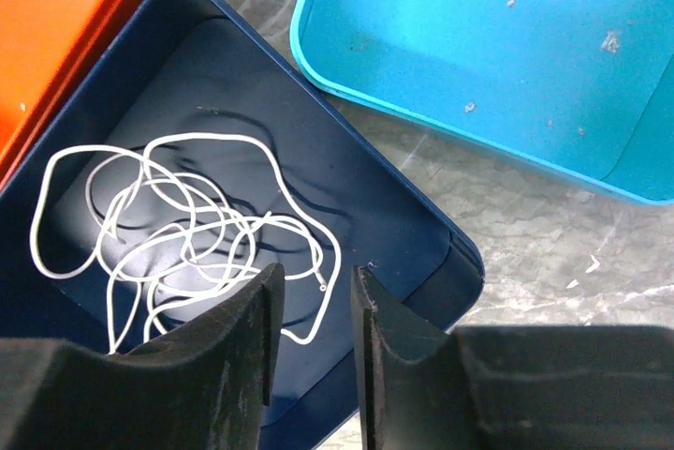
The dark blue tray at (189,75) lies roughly 13 cm from the fingertips.
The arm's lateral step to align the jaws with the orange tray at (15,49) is 16 cm to the left.
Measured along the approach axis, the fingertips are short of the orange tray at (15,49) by 12 cm.
